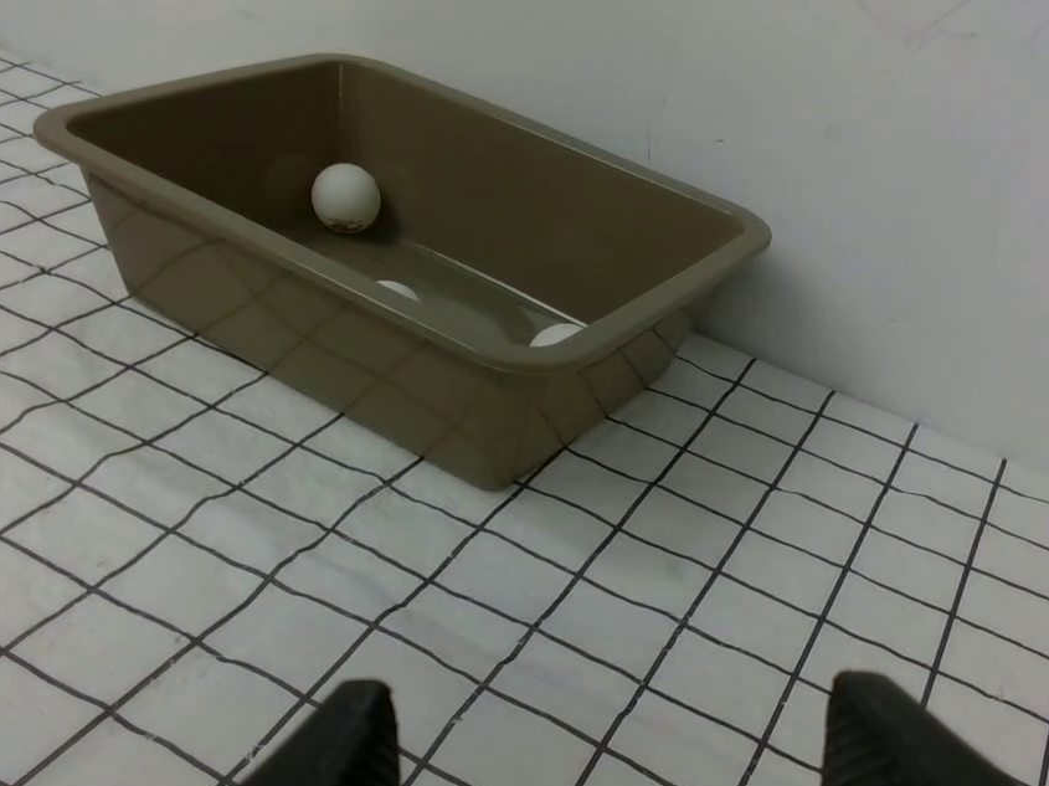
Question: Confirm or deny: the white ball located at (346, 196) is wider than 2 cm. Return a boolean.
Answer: True

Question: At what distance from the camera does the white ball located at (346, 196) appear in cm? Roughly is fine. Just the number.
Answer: 66

